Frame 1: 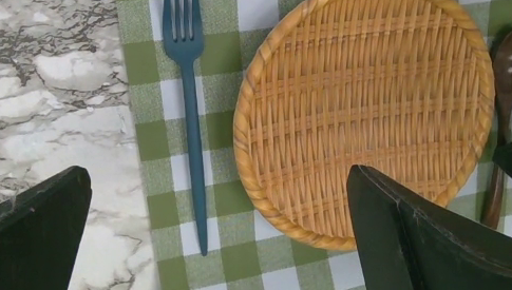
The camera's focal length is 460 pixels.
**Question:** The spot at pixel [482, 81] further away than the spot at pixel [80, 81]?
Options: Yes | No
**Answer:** Yes

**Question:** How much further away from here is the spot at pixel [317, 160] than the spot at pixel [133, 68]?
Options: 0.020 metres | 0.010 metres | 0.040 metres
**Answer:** 0.040 metres

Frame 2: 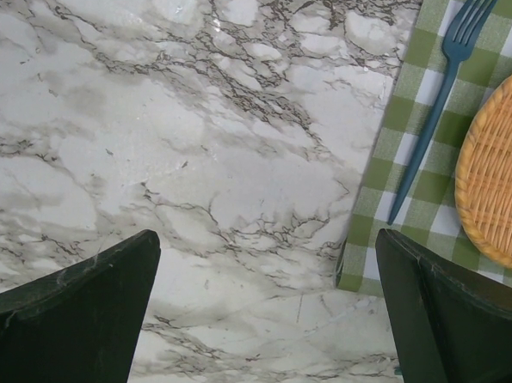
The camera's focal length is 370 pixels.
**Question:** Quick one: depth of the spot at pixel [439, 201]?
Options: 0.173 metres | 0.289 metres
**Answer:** 0.289 metres

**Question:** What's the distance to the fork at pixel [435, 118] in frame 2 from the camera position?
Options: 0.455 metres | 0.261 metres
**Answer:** 0.261 metres

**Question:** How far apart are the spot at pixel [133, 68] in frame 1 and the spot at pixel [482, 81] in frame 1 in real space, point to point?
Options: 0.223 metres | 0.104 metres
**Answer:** 0.223 metres

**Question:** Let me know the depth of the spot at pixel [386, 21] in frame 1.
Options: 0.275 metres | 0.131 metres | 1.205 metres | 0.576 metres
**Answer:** 0.275 metres

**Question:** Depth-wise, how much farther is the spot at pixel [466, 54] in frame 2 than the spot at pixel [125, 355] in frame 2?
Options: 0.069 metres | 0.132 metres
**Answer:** 0.132 metres

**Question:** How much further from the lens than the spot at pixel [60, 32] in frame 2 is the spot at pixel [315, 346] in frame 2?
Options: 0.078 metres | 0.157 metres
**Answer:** 0.078 metres

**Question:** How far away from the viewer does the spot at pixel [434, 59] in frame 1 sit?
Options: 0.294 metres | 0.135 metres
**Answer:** 0.294 metres

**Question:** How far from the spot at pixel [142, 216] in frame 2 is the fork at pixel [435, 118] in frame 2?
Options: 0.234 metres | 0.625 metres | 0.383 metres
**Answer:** 0.234 metres

